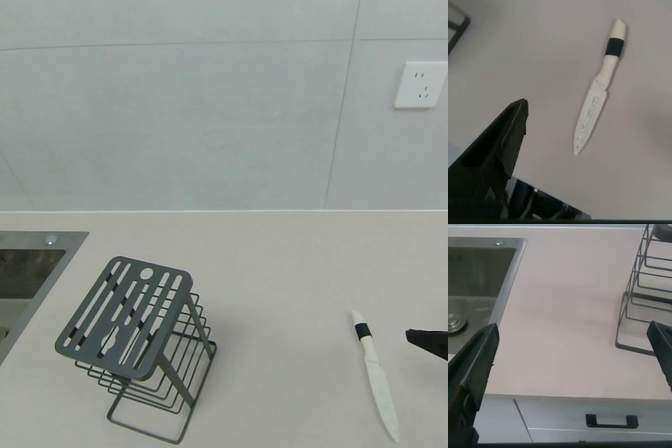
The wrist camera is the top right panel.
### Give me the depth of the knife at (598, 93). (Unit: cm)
Close to 29.4 centimetres.

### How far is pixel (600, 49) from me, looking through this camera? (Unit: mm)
Maybe 303 millimetres.

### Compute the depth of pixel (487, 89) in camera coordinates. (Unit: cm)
Somewhere near 35.2 centimetres.

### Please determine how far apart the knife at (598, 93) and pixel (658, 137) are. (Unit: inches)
Roughly 4.2 inches in a straight line.

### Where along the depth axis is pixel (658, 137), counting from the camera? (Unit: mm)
Roughly 266 millimetres from the viewpoint.

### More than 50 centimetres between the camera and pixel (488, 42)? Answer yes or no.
no

